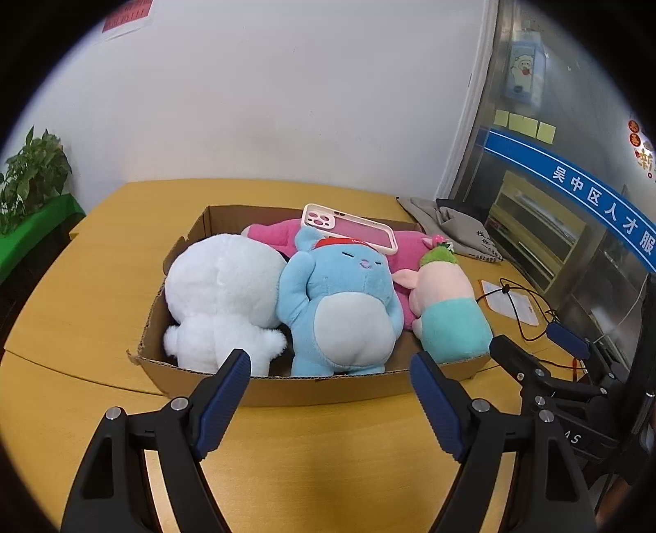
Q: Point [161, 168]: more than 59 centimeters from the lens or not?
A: yes
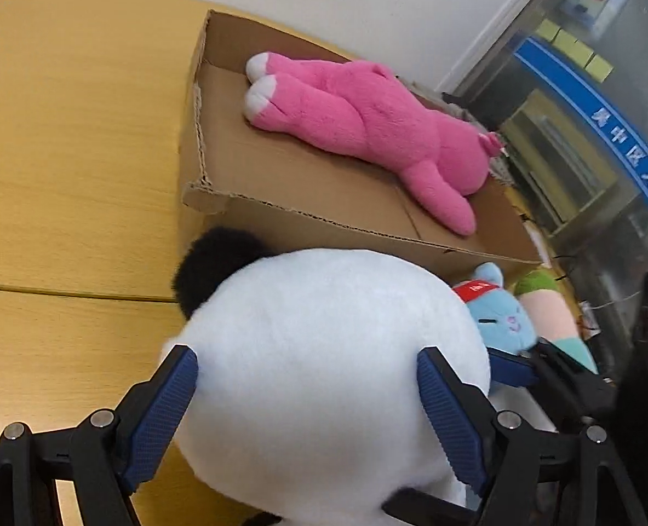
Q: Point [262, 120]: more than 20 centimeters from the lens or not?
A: yes
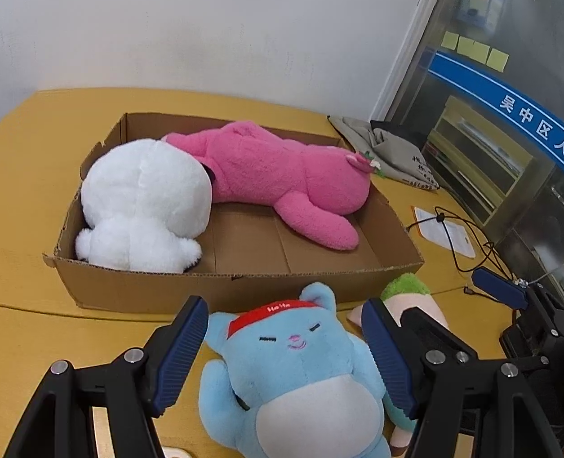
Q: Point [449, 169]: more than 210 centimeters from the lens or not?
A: no
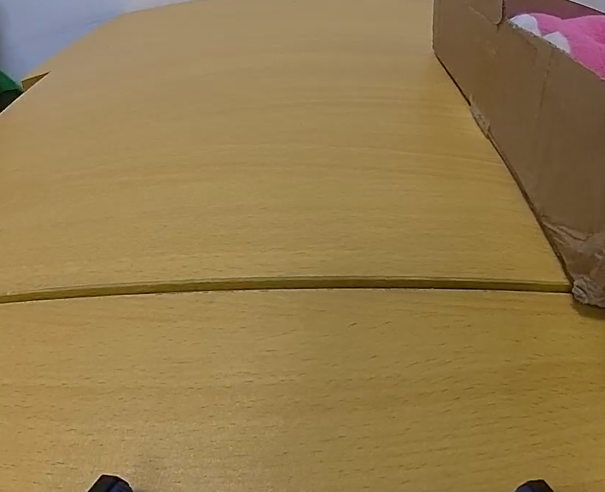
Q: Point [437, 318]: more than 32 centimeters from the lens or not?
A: no
